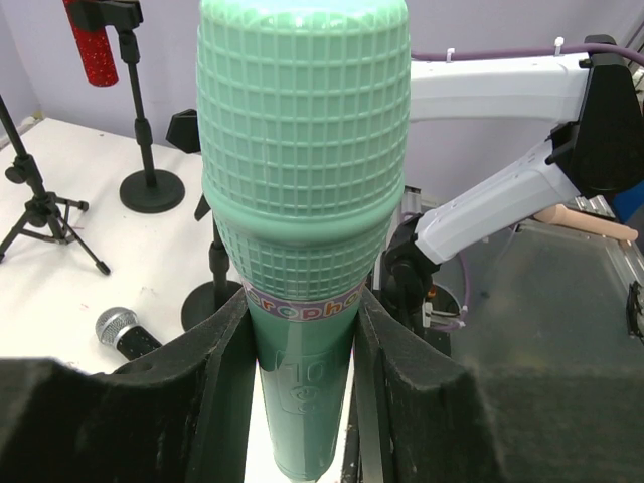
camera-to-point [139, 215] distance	675 mm
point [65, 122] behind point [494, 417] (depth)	824 mm
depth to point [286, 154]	67 mm
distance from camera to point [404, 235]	550 mm
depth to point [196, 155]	814 mm
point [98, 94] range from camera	796 mm
